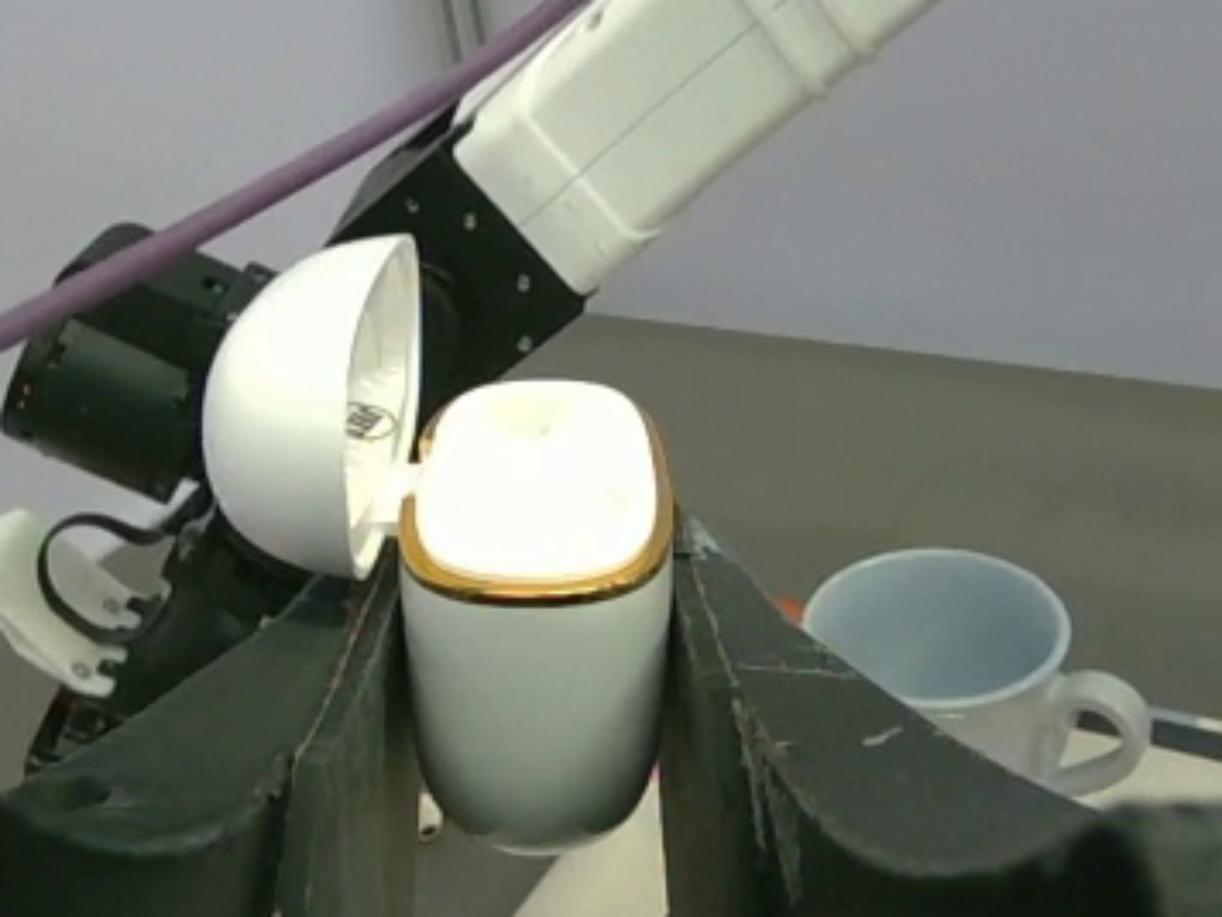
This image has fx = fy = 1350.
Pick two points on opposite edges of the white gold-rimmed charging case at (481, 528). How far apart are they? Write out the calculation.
Actual span ≈ 5.4 cm
Edge pixels: (288, 268), (652, 759)
Span in pixels = √((652 - 288)² + (759 - 268)²) = 611 px
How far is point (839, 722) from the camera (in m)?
0.088
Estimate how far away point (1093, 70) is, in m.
0.756
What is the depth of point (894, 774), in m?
0.079
